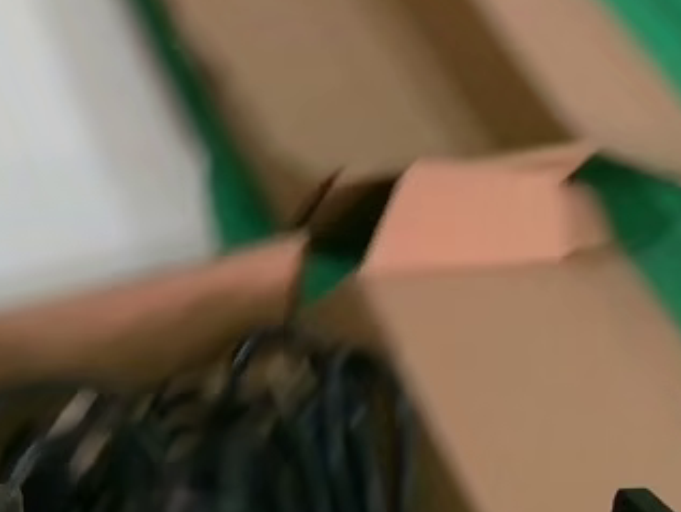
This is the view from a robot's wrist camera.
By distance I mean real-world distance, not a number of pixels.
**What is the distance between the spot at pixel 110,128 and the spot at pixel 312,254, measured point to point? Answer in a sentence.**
The Euclidean distance from the spot at pixel 110,128 to the spot at pixel 312,254 measures 4.5 inches.

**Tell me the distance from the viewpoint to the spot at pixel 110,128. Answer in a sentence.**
The estimated depth of the spot at pixel 110,128 from the camera is 15.4 inches.

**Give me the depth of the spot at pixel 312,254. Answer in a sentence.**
In camera coordinates, the spot at pixel 312,254 has a depth of 15.9 inches.

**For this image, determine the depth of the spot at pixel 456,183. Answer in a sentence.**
Relative to the camera, the spot at pixel 456,183 sits at a depth of 15.6 inches.

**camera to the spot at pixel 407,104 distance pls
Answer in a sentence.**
Along the camera's viewing axis, the spot at pixel 407,104 is 19.7 inches out.

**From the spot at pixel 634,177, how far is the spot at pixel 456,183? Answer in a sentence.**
The spot at pixel 456,183 lies at a distance from the spot at pixel 634,177 of about 7.2 inches.

